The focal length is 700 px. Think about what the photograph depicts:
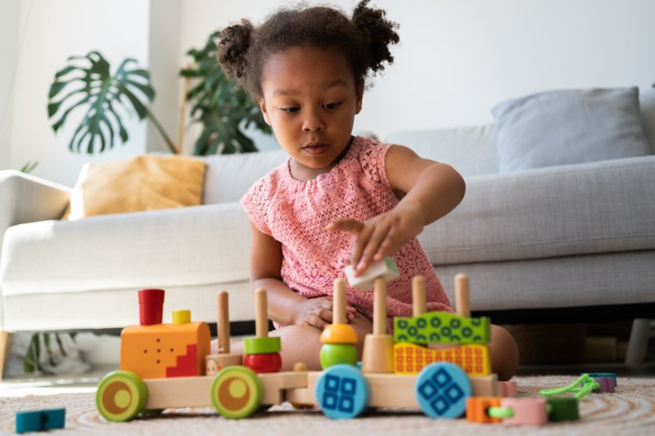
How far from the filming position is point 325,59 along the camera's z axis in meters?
1.04

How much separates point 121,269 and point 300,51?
0.89m

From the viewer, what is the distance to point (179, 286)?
1.69 m

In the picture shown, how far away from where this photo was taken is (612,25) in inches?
104

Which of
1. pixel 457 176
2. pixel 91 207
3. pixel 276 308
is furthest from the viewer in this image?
pixel 91 207

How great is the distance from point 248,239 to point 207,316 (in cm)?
21

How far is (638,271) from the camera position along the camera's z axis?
1389mm

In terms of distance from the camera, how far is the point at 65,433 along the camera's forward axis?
0.67 meters

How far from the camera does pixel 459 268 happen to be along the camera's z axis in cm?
151

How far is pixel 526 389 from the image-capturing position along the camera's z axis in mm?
1038

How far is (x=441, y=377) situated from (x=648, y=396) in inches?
14.5

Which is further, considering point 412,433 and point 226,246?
point 226,246

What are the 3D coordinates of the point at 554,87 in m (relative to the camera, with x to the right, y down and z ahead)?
(0.87, -0.50, 2.69)

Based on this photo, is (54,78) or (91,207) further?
(54,78)

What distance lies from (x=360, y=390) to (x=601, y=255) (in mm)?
925

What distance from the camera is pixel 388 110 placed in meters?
2.91

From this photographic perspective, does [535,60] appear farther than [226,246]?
Yes

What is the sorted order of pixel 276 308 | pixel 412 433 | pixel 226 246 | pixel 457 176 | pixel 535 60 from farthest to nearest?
pixel 535 60 > pixel 226 246 > pixel 276 308 > pixel 457 176 > pixel 412 433

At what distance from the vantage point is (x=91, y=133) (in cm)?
275

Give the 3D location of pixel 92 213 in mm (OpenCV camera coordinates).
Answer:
(-704, -15, 2086)

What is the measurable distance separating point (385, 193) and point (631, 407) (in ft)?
1.61

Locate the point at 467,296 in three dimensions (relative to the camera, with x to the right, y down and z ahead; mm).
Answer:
(135, 76, 670)

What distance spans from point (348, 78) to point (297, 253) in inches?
11.5
